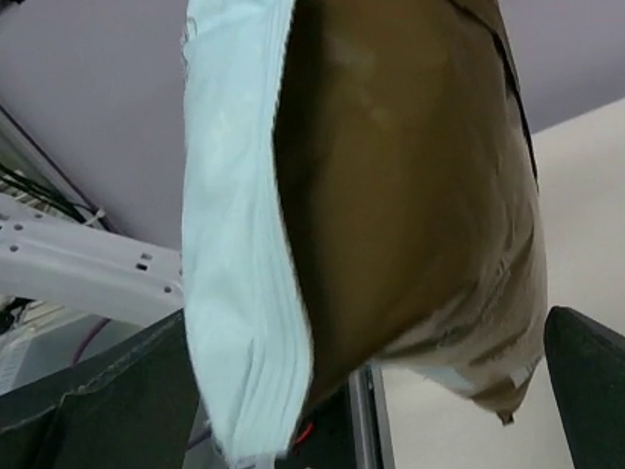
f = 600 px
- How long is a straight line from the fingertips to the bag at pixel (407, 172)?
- ~66mm
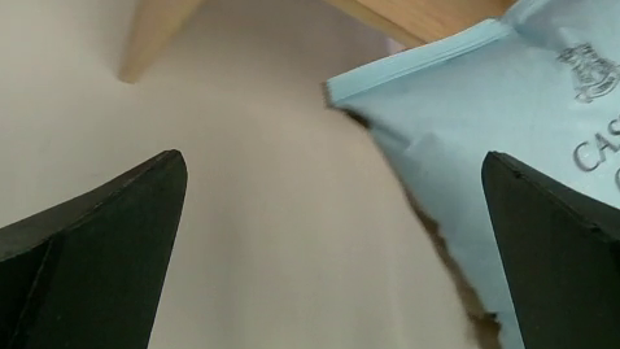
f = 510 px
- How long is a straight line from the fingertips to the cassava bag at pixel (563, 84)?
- ~111mm
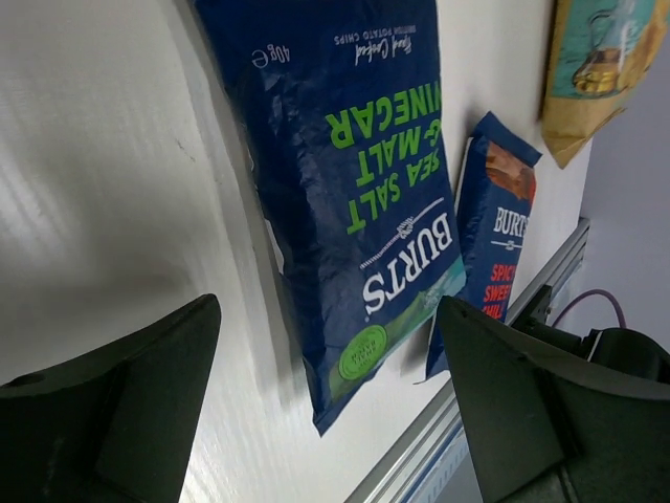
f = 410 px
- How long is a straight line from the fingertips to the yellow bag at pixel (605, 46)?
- ~332mm
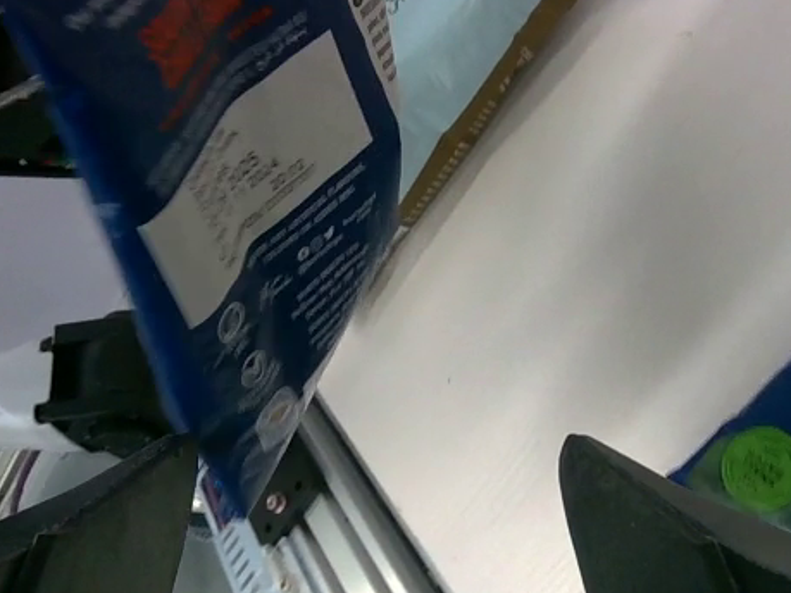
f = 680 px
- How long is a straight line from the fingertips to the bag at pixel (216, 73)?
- ~82mm
